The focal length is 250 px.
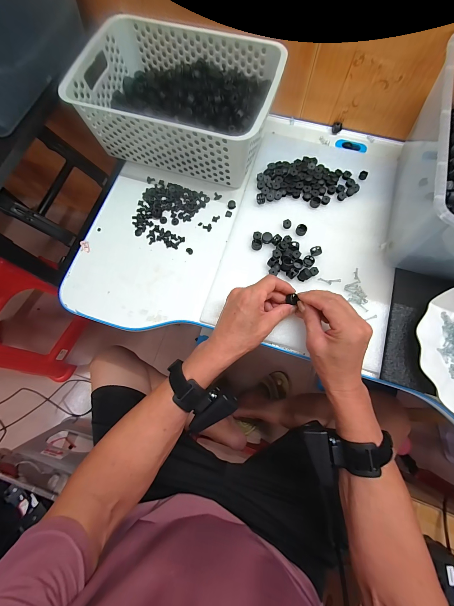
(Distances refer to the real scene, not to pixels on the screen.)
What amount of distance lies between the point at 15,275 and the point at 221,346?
2.173 ft

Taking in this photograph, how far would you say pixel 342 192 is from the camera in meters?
0.425

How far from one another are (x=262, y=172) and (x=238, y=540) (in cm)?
54.3

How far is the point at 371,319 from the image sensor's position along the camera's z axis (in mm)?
375

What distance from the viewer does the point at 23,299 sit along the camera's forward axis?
3.746 ft

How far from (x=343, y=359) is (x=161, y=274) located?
0.295 meters

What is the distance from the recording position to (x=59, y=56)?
406mm

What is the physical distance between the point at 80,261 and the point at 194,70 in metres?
0.385

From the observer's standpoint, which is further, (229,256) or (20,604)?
(229,256)

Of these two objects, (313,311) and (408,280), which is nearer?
(313,311)

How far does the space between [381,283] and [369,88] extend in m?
0.325

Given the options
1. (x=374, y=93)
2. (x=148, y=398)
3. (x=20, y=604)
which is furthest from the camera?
(x=374, y=93)

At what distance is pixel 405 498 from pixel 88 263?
0.538m

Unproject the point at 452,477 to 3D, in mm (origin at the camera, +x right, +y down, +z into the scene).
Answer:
(794, 617, 889)

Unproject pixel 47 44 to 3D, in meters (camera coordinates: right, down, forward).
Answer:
(-0.272, -0.390, 0.381)

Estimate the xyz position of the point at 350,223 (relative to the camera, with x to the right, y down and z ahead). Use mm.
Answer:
(205, -133, 419)

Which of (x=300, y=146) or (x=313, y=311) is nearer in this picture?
(x=313, y=311)

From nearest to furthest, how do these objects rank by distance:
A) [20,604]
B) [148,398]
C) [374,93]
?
[20,604] < [148,398] < [374,93]

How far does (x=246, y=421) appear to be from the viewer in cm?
91.0

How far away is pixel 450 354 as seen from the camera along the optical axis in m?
0.342

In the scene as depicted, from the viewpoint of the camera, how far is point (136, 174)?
0.468 m

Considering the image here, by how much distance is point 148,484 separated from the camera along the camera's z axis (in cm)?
31.6

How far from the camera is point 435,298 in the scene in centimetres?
34.8
